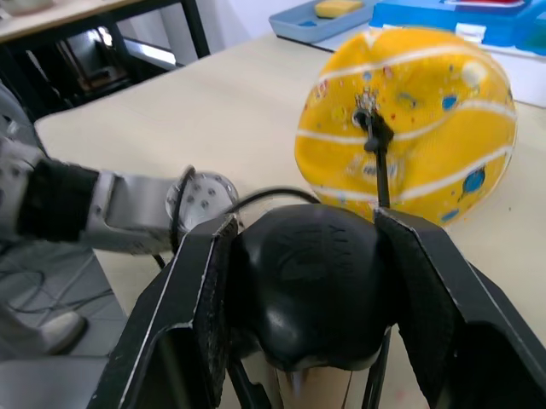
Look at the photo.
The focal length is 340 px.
- What's the depth to the surface at (x=487, y=152), in centimeters? Digits only.
= 21.0
- What's the depth to the surface at (x=68, y=343), in centimeters? Digits only.
= 100.9
- What's the depth to the surface at (x=494, y=86), in centimeters? Digits only.
= 21.1
